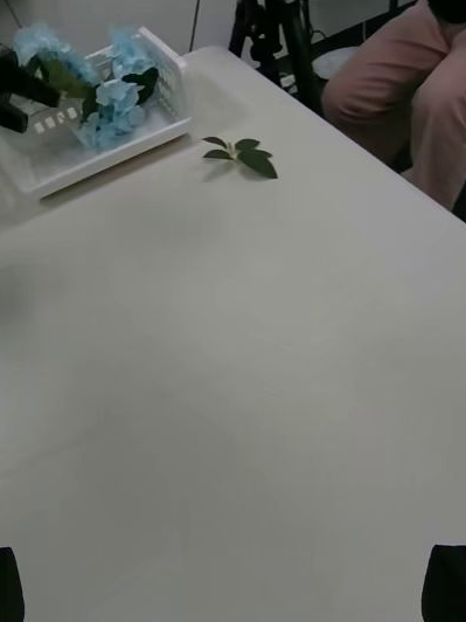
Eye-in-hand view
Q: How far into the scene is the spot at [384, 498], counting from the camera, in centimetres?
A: Approximately 39.5 centimetres.
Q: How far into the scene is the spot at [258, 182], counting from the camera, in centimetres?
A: Approximately 73.2 centimetres.
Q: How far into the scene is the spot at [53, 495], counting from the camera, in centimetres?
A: Approximately 45.5 centimetres.
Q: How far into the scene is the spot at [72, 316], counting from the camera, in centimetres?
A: Approximately 62.0 centimetres.
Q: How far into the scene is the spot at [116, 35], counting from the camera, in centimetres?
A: Approximately 86.4 centimetres.
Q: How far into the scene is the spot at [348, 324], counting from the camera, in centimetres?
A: Approximately 52.2 centimetres.
